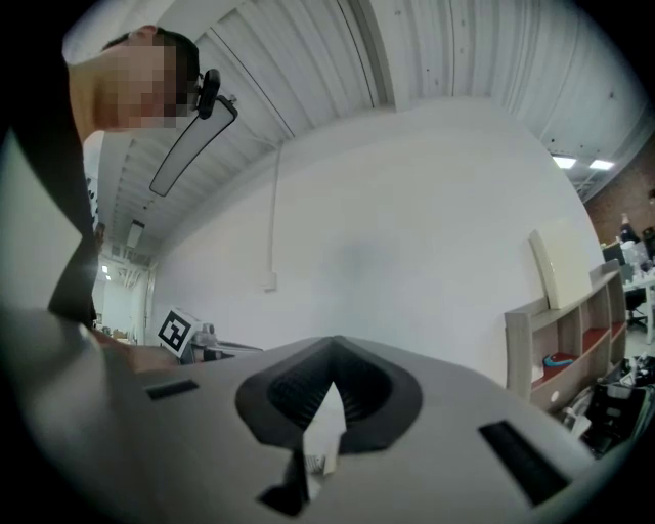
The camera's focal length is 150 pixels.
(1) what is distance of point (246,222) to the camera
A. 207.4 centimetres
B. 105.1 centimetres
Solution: B
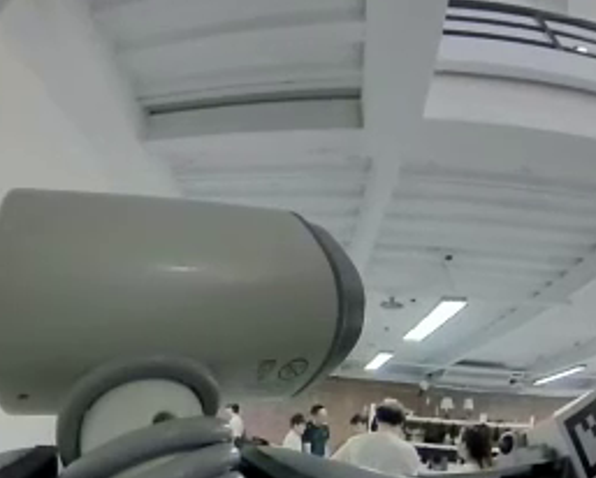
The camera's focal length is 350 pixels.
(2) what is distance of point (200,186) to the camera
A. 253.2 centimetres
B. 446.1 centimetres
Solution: A
